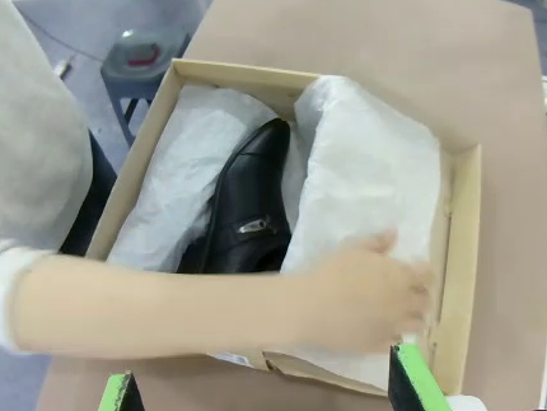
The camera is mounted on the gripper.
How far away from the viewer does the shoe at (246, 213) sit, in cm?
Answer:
50.1 cm
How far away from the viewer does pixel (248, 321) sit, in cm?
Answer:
33.3 cm
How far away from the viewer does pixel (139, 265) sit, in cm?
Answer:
47.1 cm
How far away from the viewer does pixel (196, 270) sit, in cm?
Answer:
50.1 cm
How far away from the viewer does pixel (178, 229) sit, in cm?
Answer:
48.6 cm
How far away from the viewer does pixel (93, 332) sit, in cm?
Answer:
32.5 cm
